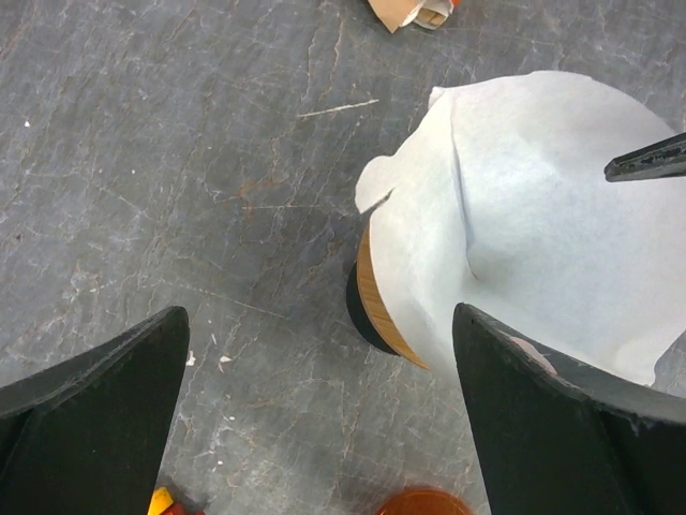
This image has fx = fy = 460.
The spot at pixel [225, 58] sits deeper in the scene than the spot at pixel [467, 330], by 25 cm.
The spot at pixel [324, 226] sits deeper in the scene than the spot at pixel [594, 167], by 20 cm.
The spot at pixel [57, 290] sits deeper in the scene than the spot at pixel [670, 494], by 28 cm.
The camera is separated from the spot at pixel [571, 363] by 10 cm.
